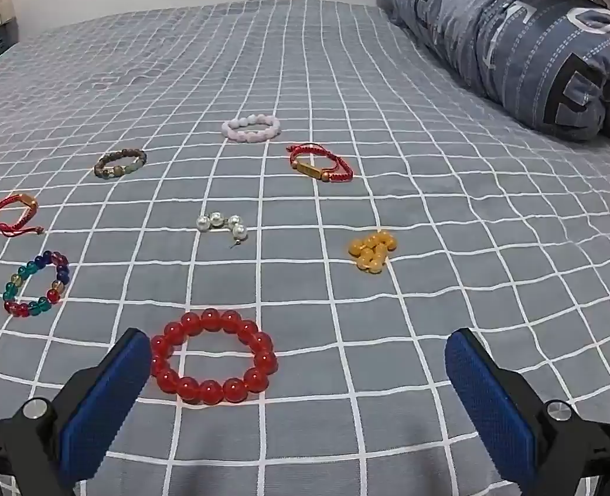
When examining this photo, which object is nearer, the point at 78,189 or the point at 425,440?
the point at 425,440

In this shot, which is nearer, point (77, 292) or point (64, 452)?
point (64, 452)

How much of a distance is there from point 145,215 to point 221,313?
0.125 metres

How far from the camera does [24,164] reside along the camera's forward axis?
1.173ft

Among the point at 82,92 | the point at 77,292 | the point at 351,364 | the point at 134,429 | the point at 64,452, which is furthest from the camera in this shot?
the point at 82,92

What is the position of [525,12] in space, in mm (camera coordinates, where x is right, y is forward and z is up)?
(352, 399, 368)

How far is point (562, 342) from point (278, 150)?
32.3cm

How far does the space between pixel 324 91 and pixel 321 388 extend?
1.583 ft

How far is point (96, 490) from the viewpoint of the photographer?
131 millimetres

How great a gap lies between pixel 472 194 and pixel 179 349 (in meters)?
0.290

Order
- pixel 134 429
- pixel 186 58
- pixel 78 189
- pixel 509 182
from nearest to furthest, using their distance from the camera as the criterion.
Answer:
pixel 134 429
pixel 78 189
pixel 509 182
pixel 186 58

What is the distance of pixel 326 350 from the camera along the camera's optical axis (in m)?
0.209

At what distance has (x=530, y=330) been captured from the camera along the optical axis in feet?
0.706

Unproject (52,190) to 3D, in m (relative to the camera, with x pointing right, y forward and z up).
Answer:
(-0.267, 0.311, 0.058)

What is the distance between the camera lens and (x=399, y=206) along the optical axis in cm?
31.1

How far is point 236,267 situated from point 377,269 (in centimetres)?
10.2

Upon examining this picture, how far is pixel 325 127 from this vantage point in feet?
1.410

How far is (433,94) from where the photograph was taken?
1.871 feet

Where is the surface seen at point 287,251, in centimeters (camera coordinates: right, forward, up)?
(-1.3, 26.8, -0.3)

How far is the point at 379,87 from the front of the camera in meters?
0.572

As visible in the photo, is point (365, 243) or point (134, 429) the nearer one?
point (134, 429)

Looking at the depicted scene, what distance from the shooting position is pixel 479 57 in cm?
53.8

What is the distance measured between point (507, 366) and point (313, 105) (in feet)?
1.379
